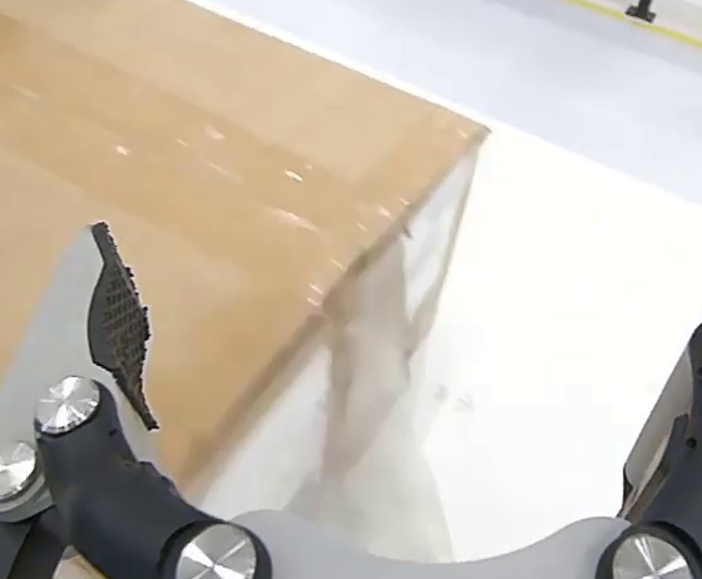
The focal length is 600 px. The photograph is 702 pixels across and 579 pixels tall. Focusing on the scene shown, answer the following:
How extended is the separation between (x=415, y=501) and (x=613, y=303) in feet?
0.683

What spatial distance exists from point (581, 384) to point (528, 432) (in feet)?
0.176

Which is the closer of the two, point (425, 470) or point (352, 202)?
point (352, 202)

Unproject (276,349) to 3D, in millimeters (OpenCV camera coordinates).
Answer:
(-27, 19, 213)

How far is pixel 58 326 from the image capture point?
108mm

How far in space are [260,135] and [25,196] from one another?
9.1 centimetres

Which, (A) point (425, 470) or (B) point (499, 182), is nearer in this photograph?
(A) point (425, 470)

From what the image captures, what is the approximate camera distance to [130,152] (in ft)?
0.882

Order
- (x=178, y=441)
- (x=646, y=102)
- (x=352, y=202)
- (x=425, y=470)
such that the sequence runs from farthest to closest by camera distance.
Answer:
1. (x=646, y=102)
2. (x=425, y=470)
3. (x=352, y=202)
4. (x=178, y=441)

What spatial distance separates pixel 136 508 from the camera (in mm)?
81

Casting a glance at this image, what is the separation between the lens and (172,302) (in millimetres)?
224

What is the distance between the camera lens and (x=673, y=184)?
5.450ft

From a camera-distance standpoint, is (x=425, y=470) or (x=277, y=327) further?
(x=425, y=470)

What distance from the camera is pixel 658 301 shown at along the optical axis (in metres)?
0.450

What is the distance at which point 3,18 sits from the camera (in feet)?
1.067

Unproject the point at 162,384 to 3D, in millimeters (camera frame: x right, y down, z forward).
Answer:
(-55, 26, 191)

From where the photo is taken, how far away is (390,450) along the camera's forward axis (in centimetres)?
37.0

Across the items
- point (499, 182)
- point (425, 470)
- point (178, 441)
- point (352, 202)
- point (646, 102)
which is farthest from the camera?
point (646, 102)

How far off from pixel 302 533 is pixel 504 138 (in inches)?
21.43

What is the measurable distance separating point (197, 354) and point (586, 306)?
0.322 meters

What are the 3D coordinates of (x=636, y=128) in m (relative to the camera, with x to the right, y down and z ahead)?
(0.899, -0.502, 1.842)

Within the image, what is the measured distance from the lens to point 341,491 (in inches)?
13.92

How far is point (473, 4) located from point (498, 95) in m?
0.726
